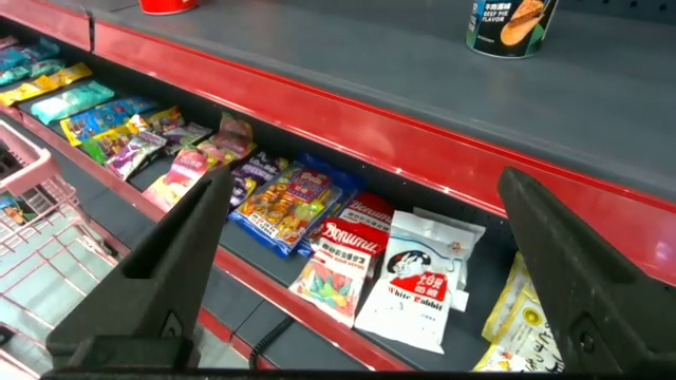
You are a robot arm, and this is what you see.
Find out if the shelf @ column 634, row 95 is farther than 50 cm from the camera
no
Say the depth of the dark patterned can @ column 510, row 25. Use cm.
about 28.4 cm
Of the two, the spot at pixel column 39, row 158 and the spot at pixel column 259, row 143, which one is farther back?
the spot at pixel column 259, row 143
What depth would a depth sensor at the camera report for the spot at pixel column 548, row 300, in cm?
about 9.7 cm
Quick one: depth of the spot at pixel column 214, row 315, in cm?
about 99.7 cm
